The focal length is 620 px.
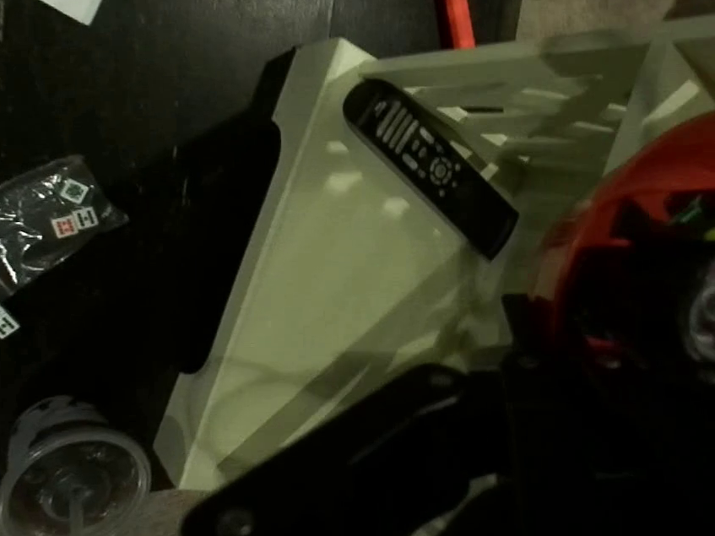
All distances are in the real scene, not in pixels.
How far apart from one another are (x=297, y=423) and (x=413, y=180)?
262mm

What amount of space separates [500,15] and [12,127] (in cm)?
52.9

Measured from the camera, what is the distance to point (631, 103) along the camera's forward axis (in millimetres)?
301

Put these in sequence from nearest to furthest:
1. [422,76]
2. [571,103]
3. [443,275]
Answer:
[571,103] → [422,76] → [443,275]

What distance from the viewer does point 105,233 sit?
566 mm

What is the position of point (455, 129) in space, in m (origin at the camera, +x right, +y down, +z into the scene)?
(0.098, -0.138, 0.608)

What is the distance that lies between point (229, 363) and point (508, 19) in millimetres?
522

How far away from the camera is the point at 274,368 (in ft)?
1.940

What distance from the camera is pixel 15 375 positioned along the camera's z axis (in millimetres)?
556

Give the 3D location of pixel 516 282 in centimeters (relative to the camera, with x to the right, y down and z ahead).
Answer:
(17.4, 1.6, 66.2)

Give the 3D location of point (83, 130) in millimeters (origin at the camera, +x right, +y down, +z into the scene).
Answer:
(-225, -114, 541)

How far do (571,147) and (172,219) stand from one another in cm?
36.8

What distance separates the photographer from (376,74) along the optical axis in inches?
21.67

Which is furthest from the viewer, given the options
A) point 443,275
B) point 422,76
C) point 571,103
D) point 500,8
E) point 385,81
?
point 500,8

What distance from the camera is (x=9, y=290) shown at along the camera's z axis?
540 millimetres

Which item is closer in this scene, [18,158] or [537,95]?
[537,95]

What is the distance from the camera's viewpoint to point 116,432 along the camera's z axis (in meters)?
0.459

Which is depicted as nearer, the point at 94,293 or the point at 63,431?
the point at 63,431

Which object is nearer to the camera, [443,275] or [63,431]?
[63,431]

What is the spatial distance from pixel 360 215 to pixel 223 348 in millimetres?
176

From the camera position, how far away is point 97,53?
53.3cm

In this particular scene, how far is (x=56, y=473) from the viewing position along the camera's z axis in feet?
1.454

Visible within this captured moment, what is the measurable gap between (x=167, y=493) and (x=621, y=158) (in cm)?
53.5
